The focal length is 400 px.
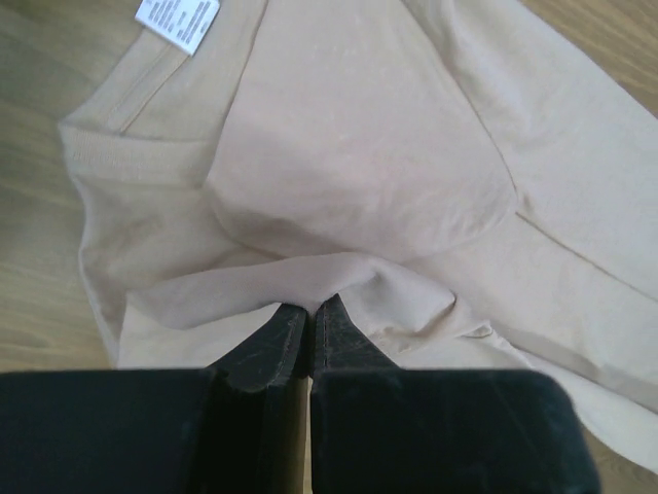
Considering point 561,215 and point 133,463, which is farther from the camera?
point 561,215

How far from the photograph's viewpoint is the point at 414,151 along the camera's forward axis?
0.258 metres

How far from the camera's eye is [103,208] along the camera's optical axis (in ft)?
0.718

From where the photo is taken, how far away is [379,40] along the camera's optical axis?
0.235m

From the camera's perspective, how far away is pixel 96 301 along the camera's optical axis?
0.223 meters

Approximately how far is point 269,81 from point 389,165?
8.7 cm

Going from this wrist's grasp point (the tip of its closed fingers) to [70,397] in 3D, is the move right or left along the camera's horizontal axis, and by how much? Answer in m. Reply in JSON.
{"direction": "left", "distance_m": 0.016}

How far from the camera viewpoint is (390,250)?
0.882ft

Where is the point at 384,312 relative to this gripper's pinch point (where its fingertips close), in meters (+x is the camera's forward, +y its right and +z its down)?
(0.080, 0.036, 0.018)

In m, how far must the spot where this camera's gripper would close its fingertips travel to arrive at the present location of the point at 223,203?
0.113

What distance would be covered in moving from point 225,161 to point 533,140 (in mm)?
208

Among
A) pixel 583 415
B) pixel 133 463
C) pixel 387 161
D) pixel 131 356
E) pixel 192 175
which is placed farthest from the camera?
pixel 583 415

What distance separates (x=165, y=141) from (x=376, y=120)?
12.4 cm

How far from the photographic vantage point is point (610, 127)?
0.292m

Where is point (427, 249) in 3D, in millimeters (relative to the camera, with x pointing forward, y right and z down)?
(276, 65, -2)

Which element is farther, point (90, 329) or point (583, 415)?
point (583, 415)

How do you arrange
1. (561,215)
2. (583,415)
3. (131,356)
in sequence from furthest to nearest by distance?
(583,415) > (561,215) > (131,356)

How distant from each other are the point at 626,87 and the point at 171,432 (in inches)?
14.48

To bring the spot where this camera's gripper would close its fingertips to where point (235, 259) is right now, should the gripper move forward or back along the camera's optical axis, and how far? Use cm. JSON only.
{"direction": "forward", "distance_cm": 9.3}

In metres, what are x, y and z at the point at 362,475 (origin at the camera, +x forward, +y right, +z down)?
(0.029, 0.002, 0.016)

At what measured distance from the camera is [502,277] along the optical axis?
11.69 inches

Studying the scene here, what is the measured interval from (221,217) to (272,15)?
0.114m

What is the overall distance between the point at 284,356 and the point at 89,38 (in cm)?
20.6

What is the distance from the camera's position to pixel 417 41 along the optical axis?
0.241 meters

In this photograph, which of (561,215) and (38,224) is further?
(561,215)

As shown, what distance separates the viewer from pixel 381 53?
0.237 meters

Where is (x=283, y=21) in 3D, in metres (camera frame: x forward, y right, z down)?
(0.218, -0.027, -0.126)
